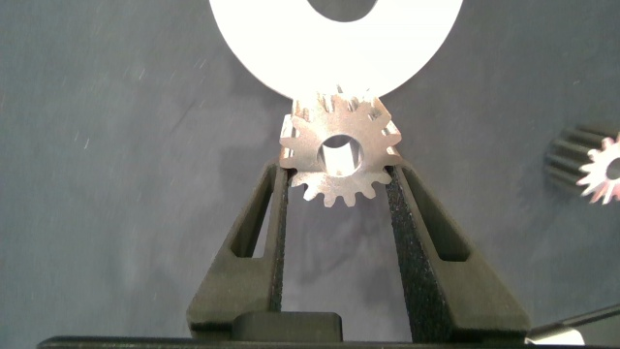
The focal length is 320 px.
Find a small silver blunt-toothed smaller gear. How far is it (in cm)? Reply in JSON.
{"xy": [332, 166], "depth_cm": 11.8}
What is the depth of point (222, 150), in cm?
20.4
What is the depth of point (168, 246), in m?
0.22
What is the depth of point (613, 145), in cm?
19.8
